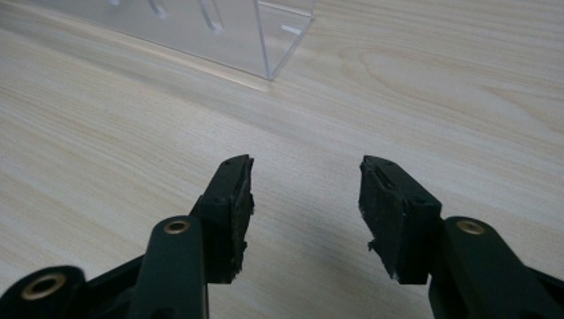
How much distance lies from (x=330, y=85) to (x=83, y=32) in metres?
0.188

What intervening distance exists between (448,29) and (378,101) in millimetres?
77

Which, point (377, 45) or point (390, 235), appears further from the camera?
point (377, 45)

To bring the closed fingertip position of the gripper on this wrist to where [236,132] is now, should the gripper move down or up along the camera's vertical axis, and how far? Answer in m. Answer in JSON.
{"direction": "up", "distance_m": 0.022}

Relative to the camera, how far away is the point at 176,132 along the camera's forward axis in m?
0.164

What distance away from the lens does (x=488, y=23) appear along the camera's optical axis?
185 mm

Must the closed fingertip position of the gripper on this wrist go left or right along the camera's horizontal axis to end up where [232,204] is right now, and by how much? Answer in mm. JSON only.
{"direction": "left", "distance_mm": 21}

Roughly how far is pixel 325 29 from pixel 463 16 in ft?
0.300

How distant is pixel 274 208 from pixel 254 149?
35 millimetres

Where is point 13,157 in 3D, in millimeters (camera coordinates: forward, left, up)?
(165, 153, 1)

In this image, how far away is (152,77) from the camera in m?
0.186

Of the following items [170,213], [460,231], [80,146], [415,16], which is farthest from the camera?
[415,16]

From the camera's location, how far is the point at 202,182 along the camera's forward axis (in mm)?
148

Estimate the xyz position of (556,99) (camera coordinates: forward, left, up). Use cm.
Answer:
(15.5, -14.8, 3.2)

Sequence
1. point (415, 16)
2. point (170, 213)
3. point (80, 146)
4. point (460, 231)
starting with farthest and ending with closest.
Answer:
point (415, 16) → point (80, 146) → point (170, 213) → point (460, 231)

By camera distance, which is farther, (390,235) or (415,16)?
(415,16)

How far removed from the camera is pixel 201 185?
0.485 feet

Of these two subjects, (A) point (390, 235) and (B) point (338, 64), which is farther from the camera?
(B) point (338, 64)

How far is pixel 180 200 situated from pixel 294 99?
0.084 meters

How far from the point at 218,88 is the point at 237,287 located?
0.374 feet

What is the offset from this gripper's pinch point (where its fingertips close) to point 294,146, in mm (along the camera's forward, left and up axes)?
(42, 2, 13)

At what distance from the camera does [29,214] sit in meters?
0.147

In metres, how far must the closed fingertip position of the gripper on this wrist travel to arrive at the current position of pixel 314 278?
0.046

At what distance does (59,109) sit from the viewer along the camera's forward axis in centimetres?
17.9

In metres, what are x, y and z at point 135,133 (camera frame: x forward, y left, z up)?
(0.166, 0.085, 0.015)

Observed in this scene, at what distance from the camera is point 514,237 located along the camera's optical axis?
0.409 feet

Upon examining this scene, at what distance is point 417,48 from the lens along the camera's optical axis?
180 mm
